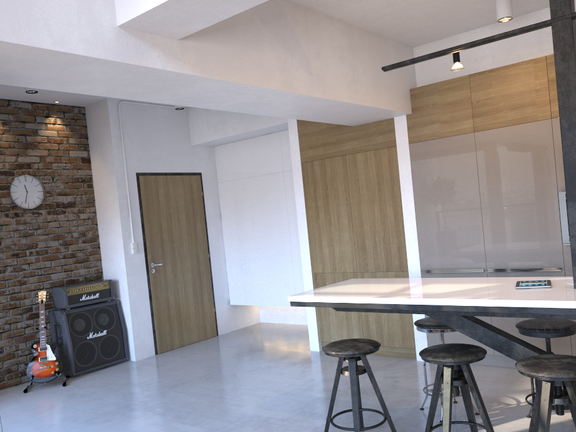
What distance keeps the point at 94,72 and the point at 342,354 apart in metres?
2.03

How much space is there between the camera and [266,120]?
6287mm

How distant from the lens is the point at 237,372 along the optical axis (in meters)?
5.33

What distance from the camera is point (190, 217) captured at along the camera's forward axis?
6984mm

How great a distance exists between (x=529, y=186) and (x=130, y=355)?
4513mm

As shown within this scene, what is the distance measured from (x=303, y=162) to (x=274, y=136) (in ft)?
3.46

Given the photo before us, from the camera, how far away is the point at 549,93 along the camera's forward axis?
4.28m

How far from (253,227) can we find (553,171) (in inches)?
147

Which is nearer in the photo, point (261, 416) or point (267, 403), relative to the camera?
point (261, 416)

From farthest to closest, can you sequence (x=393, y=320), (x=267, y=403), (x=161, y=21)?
(x=393, y=320), (x=267, y=403), (x=161, y=21)

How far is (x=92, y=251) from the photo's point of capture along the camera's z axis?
642 cm

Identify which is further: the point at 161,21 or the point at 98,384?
the point at 98,384

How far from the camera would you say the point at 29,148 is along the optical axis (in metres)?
5.95

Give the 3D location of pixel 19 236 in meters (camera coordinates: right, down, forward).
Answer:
(-2.80, 0.22, 5.79)

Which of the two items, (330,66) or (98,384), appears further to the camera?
(98,384)

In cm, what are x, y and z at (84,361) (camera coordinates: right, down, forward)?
(-215, 154, 583)

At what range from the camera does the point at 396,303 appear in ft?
10.6

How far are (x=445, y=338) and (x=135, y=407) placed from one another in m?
2.74

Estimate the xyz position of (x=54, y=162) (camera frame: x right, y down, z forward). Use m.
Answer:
(-2.58, -0.59, 6.15)

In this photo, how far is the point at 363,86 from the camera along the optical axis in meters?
4.39

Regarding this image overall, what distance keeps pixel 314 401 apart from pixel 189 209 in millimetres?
3431

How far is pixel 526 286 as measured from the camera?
10.2 feet

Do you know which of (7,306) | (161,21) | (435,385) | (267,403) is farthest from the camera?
(7,306)
